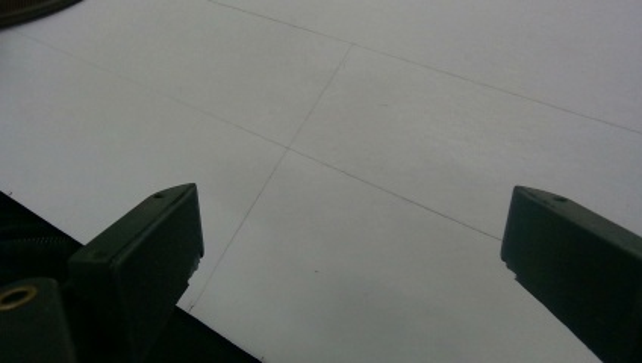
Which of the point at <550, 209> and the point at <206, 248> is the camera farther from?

the point at <206, 248>

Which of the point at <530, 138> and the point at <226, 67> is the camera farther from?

the point at <226, 67>

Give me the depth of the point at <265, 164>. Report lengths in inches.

8in

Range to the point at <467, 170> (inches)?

7in

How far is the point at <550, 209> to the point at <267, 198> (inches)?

6in

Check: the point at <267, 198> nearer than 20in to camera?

yes

